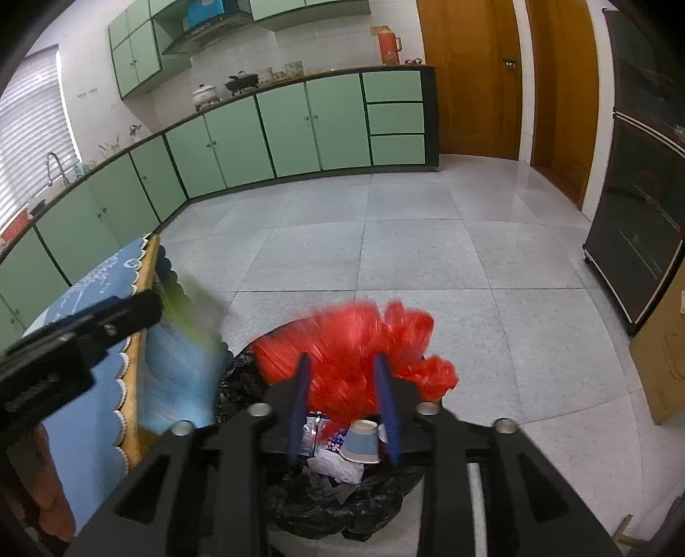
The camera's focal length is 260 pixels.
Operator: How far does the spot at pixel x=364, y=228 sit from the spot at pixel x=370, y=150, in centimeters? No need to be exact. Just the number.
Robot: 79
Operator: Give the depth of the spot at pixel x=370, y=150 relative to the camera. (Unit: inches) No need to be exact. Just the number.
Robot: 64
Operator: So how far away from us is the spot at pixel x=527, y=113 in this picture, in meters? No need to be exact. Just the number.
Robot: 1.48
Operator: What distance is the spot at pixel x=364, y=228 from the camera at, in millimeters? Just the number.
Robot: 1226
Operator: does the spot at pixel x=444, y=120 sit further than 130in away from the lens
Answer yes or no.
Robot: No.
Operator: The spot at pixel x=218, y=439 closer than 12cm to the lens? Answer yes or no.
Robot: Yes.
